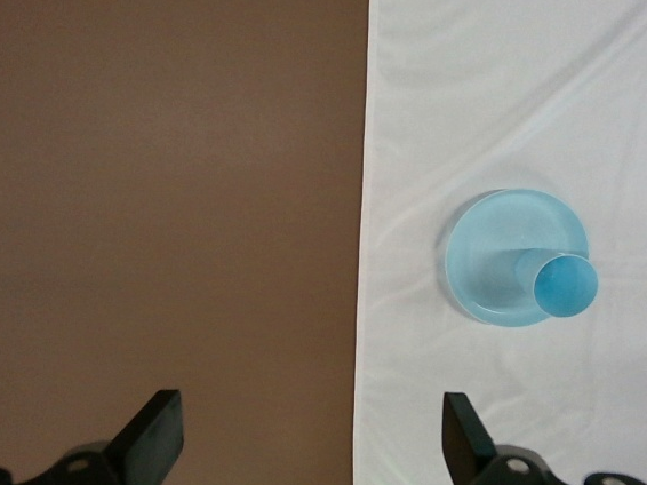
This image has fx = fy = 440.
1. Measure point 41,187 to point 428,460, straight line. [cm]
66.8 centimeters
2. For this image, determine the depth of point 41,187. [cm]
61.2 centimeters
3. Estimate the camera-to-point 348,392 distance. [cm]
63.0 centimeters
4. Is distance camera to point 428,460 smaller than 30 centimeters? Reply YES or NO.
NO
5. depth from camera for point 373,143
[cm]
56.9 centimeters
